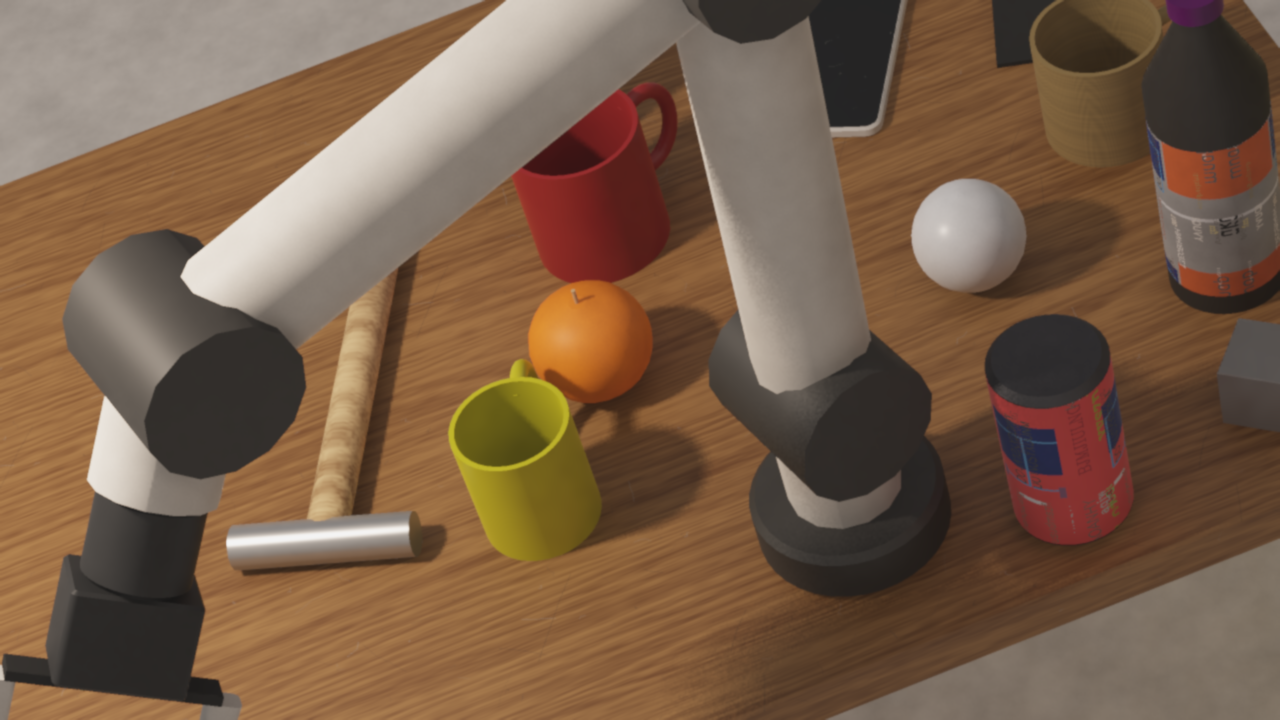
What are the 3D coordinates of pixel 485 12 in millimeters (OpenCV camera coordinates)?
(-105, -237, 2106)

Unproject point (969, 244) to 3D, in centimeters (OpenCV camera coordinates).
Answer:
(19.0, -6.7, 178.0)

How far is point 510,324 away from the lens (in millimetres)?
1896

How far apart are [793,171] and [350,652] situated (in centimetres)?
42.9

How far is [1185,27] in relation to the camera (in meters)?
1.644

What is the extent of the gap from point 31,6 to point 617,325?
166.4 centimetres

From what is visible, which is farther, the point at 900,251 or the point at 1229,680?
the point at 1229,680

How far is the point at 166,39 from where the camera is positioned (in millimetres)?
3198

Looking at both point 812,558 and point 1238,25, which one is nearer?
point 812,558

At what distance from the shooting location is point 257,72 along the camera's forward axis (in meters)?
3.128

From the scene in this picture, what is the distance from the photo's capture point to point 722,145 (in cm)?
148.9

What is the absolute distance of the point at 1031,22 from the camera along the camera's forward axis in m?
1.971

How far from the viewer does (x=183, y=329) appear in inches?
55.49

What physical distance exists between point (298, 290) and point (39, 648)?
469 millimetres

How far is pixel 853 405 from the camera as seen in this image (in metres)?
1.597

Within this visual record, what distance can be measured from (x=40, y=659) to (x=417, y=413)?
0.411 metres
